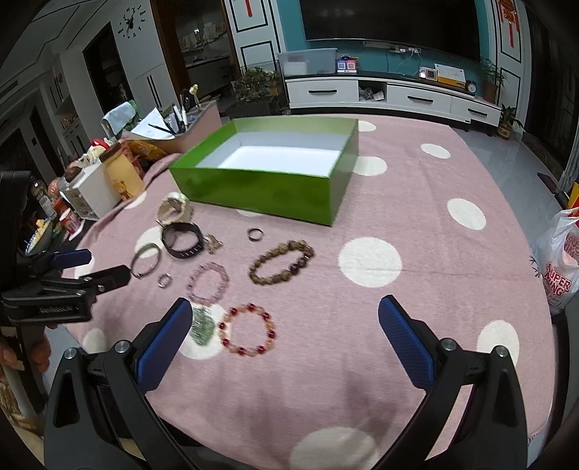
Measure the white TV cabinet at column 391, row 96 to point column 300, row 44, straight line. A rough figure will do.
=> 38 inches.
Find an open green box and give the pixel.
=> column 253, row 184
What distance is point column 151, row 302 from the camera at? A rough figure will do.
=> 10 inches.
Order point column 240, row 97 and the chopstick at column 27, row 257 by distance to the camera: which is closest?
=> This photo doesn't show any chopstick.
